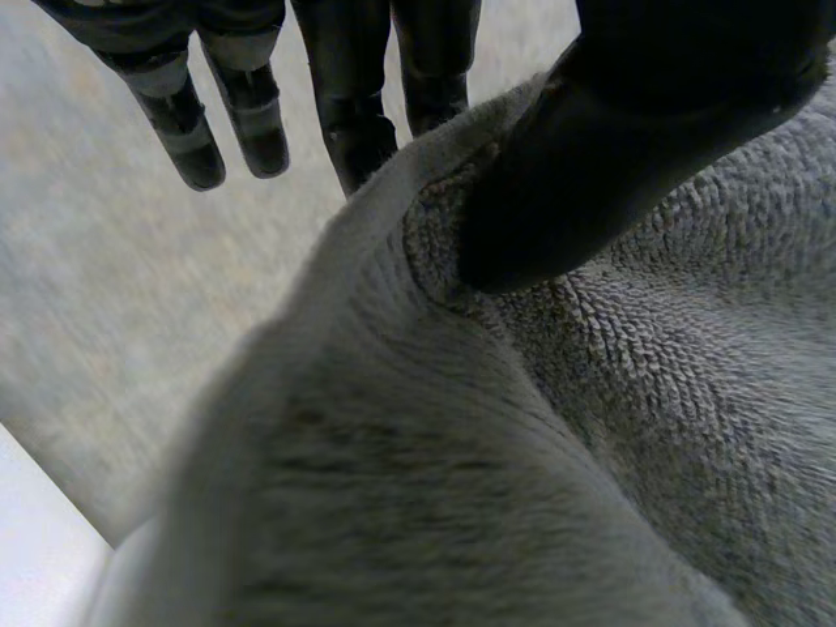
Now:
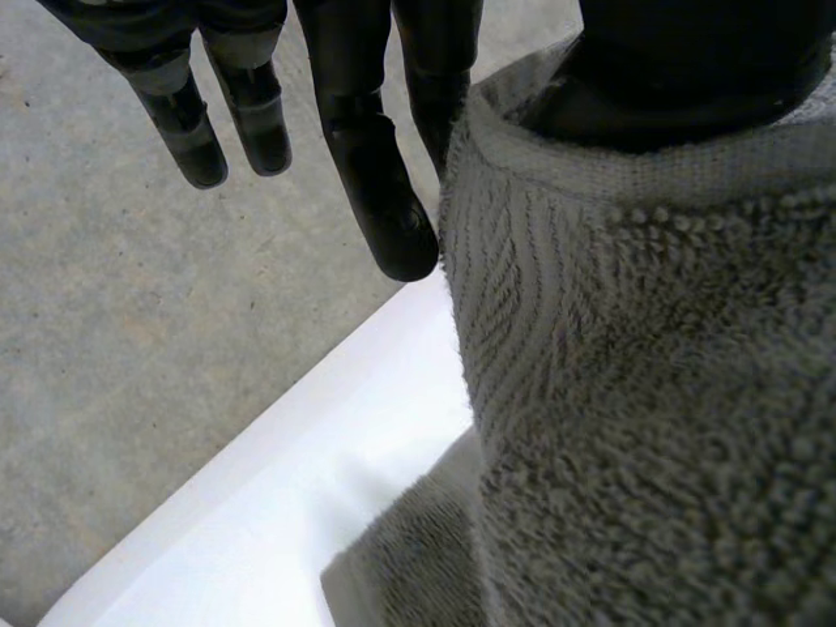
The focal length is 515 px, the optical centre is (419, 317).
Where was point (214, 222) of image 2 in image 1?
[306, 235]
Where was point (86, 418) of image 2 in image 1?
[179, 384]
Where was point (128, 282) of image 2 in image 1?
[229, 277]
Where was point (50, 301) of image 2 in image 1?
[166, 284]
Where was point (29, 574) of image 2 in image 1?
[120, 499]
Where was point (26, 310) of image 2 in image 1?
[148, 289]
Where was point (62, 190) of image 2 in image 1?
[189, 193]
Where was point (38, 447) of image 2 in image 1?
[140, 401]
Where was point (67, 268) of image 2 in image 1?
[183, 259]
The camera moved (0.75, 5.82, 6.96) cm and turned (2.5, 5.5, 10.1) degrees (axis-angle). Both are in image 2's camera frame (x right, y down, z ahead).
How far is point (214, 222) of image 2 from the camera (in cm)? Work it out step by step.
In image 1: (306, 235)
Lens distortion: small
Corrected for the turn = (306, 235) rotated by (-2.5, -5.5, -10.1) degrees = (243, 282)
Parallax in y = 282 - 222 = 60 px
Pixels from centre = 282 - 317 = -35 px
Depth = (focal length * move down - pixels from centre * move ahead) / parallax = (515 * 5.82 - (-35) * 6.96) / 60 = (2997.3 - (-243.6)) / 60 = 3240.9 / 60 = 54.0 cm
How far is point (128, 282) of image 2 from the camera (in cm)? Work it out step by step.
In image 1: (229, 277)
Lens distortion: small
Corrected for the turn = (229, 277) rotated by (-2.5, -5.5, -10.1) degrees = (169, 338)
Parallax in y = 338 - 282 = 56 px
Pixels from centre = 338 - 317 = 21 px
Depth = (focal length * move down - pixels from centre * move ahead) / parallax = (515 * 5.82 - 21 * 6.96) / 56 = (2997.3 - 146.16) / 56 = 2851.14 / 56 = 50.9 cm
